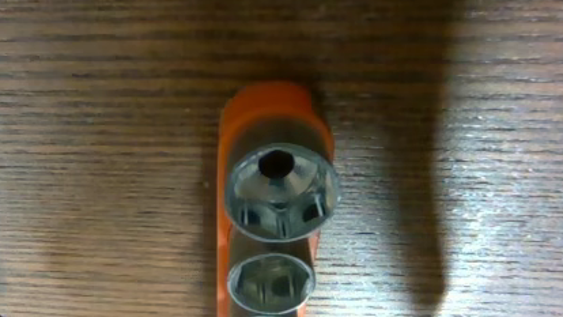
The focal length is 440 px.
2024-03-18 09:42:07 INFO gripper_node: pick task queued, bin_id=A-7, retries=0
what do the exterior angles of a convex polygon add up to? 360 degrees
Next, the distance between the orange socket rail @ (268, 246) and the surface at (415, 15). 4.2 centimetres
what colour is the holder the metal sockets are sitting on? Orange
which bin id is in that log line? The bin id is A-7.
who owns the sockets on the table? Can't tell who owns them from a photo.
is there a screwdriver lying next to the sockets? No, there's no screwdriver in view.
Can you tell how far the orange socket rail @ (268, 246) is from the camera? 6.6 centimetres
